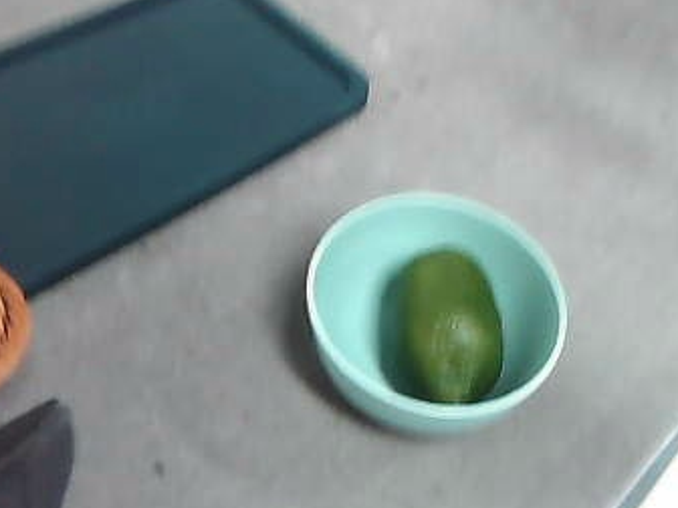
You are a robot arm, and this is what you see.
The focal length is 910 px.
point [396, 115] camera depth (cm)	58.0
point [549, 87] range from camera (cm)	61.5
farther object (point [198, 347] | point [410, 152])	point [410, 152]
